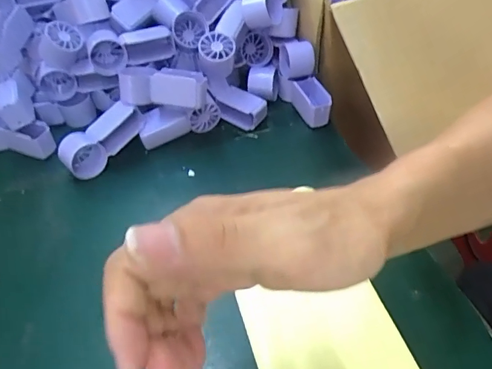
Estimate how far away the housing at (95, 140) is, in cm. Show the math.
Opposite edges: (67, 168), (137, 107)
Physical size ≈ 9.8 cm
Apparent size = sqrt((137 - 67)^2 + (168 - 107)^2) = 93 px
Focal length ≈ 440 px
Distance from the camera = focal length * physical size / apparent size = 440 * 9.8 / 93 = 46.4 cm
